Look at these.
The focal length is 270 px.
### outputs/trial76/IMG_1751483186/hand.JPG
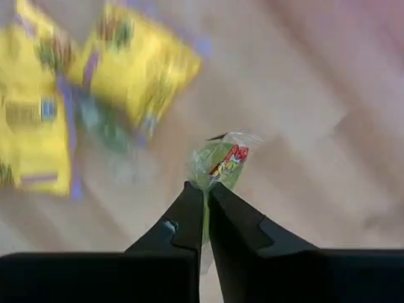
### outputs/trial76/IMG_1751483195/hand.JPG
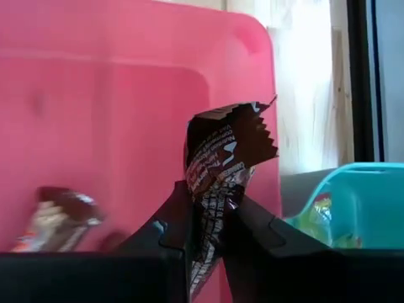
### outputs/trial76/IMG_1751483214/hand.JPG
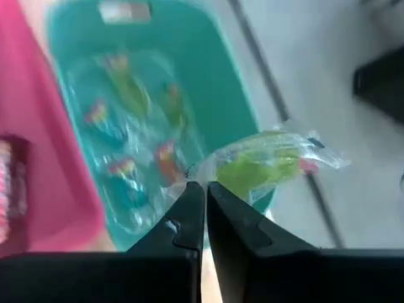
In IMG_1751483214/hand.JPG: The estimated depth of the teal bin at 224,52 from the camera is 0.248 meters.
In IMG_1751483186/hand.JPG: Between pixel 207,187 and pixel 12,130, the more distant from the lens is pixel 12,130.
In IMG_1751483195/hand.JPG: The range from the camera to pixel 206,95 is 0.218 meters.
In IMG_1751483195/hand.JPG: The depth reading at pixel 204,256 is 0.087 meters.
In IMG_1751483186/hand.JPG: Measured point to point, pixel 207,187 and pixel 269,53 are 0.122 meters apart.
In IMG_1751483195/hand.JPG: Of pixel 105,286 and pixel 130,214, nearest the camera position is pixel 105,286.
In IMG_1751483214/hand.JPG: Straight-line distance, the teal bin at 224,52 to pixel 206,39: 0.025 meters.
